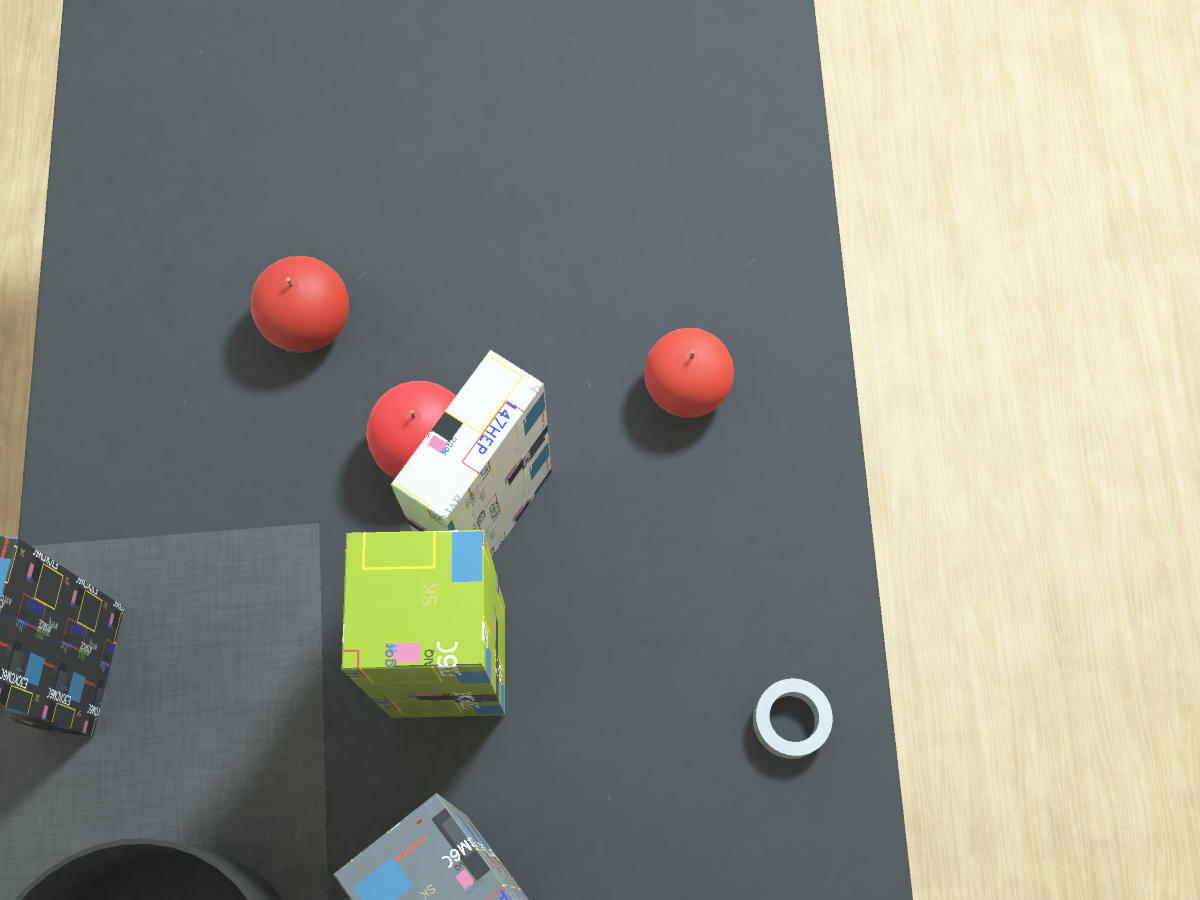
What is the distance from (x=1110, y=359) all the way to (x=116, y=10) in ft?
3.764

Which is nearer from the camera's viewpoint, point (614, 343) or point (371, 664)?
point (371, 664)

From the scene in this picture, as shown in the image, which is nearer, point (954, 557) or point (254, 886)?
point (254, 886)

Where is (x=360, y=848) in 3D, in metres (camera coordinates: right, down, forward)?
(-0.152, 0.253, 0.892)

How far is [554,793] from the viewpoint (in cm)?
90.3

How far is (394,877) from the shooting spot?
2.306 feet

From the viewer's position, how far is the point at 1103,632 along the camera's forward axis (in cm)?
154.5

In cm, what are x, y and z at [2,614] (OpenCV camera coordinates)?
(-32.2, 8.9, 75.5)

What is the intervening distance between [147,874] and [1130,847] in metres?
1.041

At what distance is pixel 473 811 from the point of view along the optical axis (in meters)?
0.899

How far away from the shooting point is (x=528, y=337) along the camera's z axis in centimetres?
100.1

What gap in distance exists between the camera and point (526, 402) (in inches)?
31.50

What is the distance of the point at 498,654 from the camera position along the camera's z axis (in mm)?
860

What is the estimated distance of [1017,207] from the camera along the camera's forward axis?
5.599ft

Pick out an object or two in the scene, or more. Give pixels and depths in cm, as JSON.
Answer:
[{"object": "box", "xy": [424, 623], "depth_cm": 73.8}]

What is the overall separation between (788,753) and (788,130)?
1.520 ft

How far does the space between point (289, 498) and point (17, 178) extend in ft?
3.172

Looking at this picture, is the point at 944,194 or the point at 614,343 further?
the point at 944,194
